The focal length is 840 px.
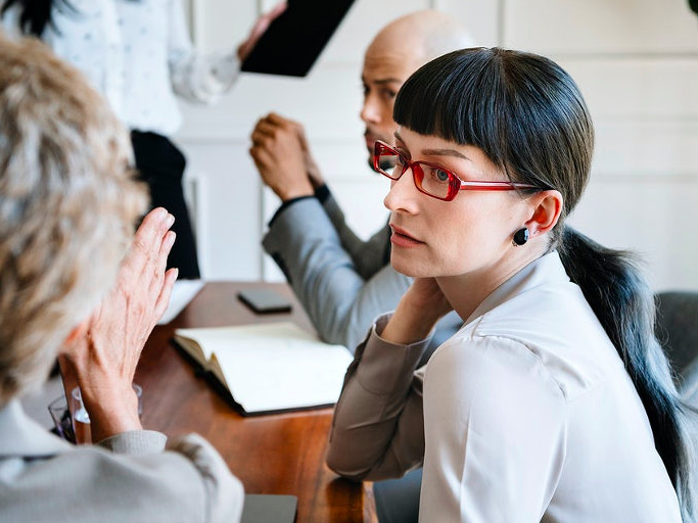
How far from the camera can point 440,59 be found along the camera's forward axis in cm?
104

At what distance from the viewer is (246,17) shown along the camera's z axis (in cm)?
345

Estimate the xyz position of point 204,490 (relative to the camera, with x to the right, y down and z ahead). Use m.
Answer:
(-0.11, 0.18, 0.66)

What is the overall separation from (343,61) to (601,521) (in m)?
2.76

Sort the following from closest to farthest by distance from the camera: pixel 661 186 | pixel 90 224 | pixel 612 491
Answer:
pixel 90 224, pixel 612 491, pixel 661 186

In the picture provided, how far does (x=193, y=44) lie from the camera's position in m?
3.45

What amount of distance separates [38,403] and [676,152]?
2940mm

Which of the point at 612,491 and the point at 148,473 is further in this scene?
the point at 612,491

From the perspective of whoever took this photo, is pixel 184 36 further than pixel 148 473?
Yes

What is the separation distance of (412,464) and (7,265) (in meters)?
0.80

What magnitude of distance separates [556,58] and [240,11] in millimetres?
1301

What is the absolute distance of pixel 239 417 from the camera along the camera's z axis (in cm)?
125

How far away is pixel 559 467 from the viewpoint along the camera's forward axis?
0.89 m

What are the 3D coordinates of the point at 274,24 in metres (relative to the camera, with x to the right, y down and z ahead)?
(-0.19, -0.59, 2.10)

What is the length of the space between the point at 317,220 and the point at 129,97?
93 centimetres

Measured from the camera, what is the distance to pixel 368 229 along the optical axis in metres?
3.58

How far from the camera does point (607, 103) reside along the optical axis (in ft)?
11.3

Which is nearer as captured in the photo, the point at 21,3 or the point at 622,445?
the point at 622,445

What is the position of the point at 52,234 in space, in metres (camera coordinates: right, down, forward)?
(-0.20, -0.02, 0.58)

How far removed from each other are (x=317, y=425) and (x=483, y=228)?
42 centimetres

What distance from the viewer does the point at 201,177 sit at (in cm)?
353

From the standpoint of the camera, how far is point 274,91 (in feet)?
11.3

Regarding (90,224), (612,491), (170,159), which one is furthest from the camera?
(170,159)
